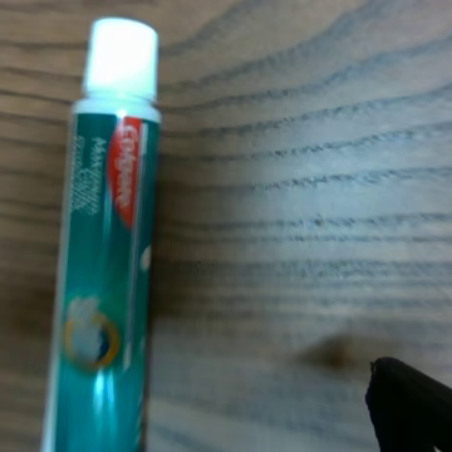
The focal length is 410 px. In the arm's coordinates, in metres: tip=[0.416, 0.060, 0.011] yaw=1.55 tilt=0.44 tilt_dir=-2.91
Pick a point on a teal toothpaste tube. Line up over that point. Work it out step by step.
Teal toothpaste tube: at (97, 381)
Going straight down, the gripper lands at: (177, 343)
Offset right in the image: about -0.018 m
Offset up in the image: about -0.005 m
Image right, in the arm's axes = (cos(yaw), sin(yaw)) = (cos(1.55), sin(1.55)) = (0.021, 1.000)
Image up, in the arm's axes = (-sin(yaw), cos(yaw)) = (-1.000, 0.021)
Move = offset right * image right + offset up * image up = -0.018 * (0.021, 1.000) + (-0.005) * (-1.000, 0.021) = (0.005, -0.018) m
Goal = tip + move = (0.416, 0.060) + (0.005, -0.018) = (0.421, 0.042) m
Distance to move = sqrt(0.005^2 + (-0.018)^2) = 0.019 m
Lined up before moving (within 0.02 m)? 0.019 < 0.02, so yes
